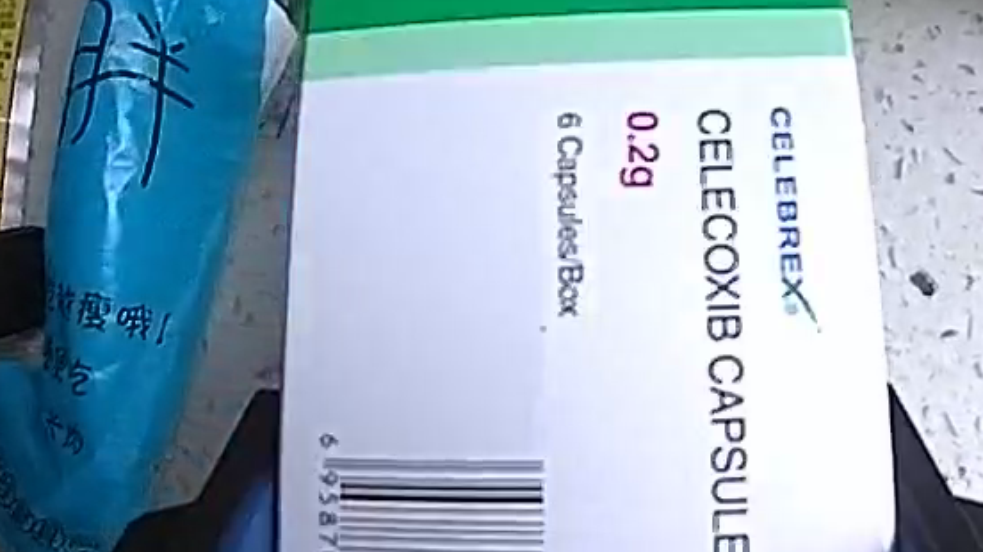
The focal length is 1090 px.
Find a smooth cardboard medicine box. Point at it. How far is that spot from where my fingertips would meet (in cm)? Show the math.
Where the fingertips would meet: pixel (586, 426), depth ≈ 12.9 cm
Smooth cardboard medicine box: pixel (586, 340), depth ≈ 9.9 cm
Ahead = object depth - fingertip depth = 9.9 - 12.9 = -3.0 cm
Right of the fingertips ≈ 0.0 cm
Down from the fingertips ≈ -1.7 cm
Total distance = √(ahead² + right² + down²) = √((-3.0)² + 0.0² + (-1.7)²) = 3.4 cm
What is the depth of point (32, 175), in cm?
20.6
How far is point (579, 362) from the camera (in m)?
0.098
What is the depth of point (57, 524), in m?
0.159
